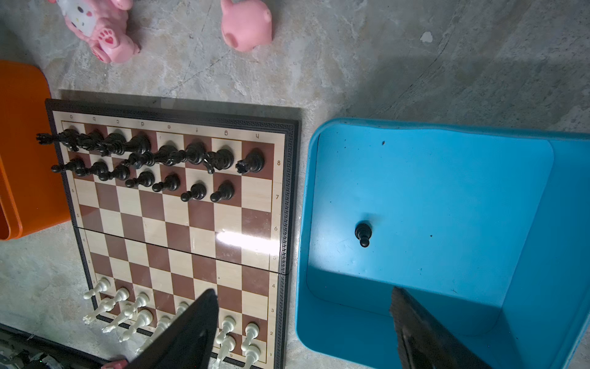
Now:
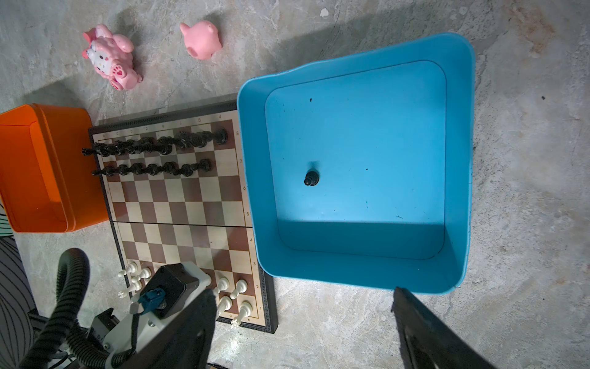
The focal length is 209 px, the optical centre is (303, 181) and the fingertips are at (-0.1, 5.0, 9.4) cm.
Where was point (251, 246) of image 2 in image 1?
[272, 292]
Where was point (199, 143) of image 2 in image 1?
[224, 165]
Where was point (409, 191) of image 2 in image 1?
[473, 269]
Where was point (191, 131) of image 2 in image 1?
[212, 145]
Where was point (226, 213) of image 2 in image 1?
[245, 250]
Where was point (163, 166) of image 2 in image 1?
[164, 180]
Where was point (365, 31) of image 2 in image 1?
[474, 77]
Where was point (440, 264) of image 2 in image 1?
[492, 349]
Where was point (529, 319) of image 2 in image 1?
out of view
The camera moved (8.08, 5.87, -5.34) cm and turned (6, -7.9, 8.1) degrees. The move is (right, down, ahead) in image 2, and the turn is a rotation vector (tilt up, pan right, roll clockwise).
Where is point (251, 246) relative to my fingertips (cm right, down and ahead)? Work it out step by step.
Same point in image 1: (272, 292)
Lens distortion: small
With the camera's turn undone = (272, 292) rotated by (-6, 7.9, -8.1) degrees = (318, 322)
Shift in y = 322 − 246 = 76 px
Pixels from centre = 322 − 181 = 141 px
Depth = (focal length × move down − pixels from centre × move ahead) / shift = (209 × 5.87 − 141 × (-5.34)) / 76 = (1226.83 − (-752.94)) / 76 = 1979.77 / 76 = 26.0 cm
Right of the camera ≈ -6.5 cm
Down from the camera ≈ 7.6 cm
From the fingertips = (right, down, depth) − fingertips = (-6.5, 7.6, 26.0) − (-0.1, 5.0, 9.4) = (-6.4, 2.6, 16.6) cm
Would closing now pinch that exact spot? no
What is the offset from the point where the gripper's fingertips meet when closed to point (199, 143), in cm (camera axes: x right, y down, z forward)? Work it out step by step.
Same point in image 1: (224, 165)
Lens distortion: small
With the camera's turn undone = (224, 165) rotated by (-6, 7.9, -8.1) degrees = (256, 196)
Shift in x = 256 − 199 = 57 px
Pixels from centre = 256 − 303 = -47 px
Depth = (focal length × move right − pixels from centre × move ahead) / shift = (209 × 8.08 − (-47) × (-5.34)) / 57 = (1688.72 − 250.98) / 57 = 1437.74 / 57 = 25.2 cm
Right of the camera ≈ -12.6 cm
Down from the camera ≈ -4.4 cm
From the fingertips = (right, down, depth) − fingertips = (-12.6, -4.4, 25.2) − (-0.1, 5.0, 9.4) = (-12.5, -9.4, 15.8) cm
Would closing now pinch that exact spot? no
